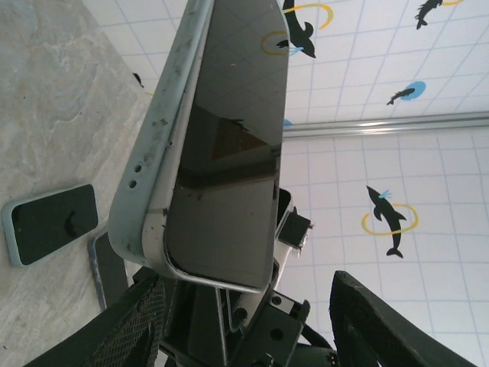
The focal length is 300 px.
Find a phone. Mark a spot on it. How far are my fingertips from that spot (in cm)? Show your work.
Where the fingertips would meet: pixel (247, 288), depth ≈ 9.6 cm
Phone: pixel (43, 223), depth ≈ 35.5 cm
Forward = object depth − fingertip depth = 35.5 − 9.6 = 25.9 cm
Right of the fingertips ≈ -24.2 cm
Down from the fingertips ≈ 1.3 cm
Distance = √(forward² + right² + down²) = √(25.9² + (-24.2)² + 1.3²) = 35.5 cm
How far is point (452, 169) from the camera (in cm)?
76.1
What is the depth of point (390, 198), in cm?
76.0
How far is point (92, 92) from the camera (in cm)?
47.8
